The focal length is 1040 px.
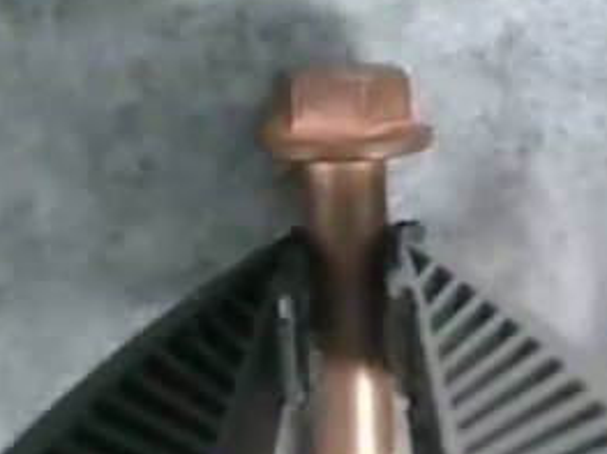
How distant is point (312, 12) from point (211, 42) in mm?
14

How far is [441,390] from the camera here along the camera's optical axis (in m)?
0.098

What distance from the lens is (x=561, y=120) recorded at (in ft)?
0.465

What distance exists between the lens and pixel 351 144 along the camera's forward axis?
0.118m

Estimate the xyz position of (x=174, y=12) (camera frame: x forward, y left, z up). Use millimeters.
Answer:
(131, 16, 27)

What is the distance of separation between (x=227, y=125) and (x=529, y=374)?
2.12 inches

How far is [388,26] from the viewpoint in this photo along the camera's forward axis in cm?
13.6

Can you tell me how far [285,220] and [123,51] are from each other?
30 millimetres

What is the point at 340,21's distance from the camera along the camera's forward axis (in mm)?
135

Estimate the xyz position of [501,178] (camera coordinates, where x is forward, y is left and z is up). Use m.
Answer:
(0.141, -0.027, 0.007)

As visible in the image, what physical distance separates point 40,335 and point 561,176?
0.234 ft

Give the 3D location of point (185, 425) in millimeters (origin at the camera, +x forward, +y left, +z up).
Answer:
(101, 11, -18)

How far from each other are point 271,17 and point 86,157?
0.029 meters

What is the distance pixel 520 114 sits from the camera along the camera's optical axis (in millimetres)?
140

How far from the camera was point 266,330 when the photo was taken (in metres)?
0.111

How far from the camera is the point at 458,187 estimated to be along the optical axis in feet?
0.458

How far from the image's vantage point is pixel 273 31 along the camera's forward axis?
0.134 metres
